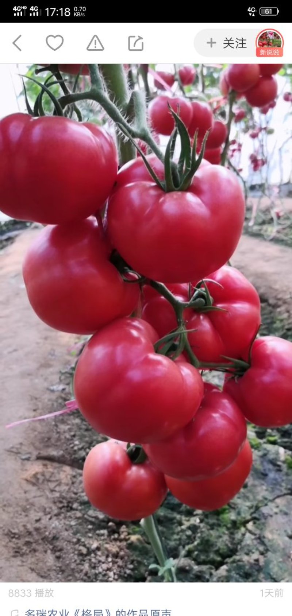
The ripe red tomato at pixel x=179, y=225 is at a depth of 34.6 centimeters.
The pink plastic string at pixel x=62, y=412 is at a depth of 53.1 centimeters.
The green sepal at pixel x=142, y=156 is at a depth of 34.9 centimeters.
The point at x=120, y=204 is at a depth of 36.2 centimeters.
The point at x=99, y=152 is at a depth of 35.3 centimeters.
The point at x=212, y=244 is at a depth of 35.4 centimeters.
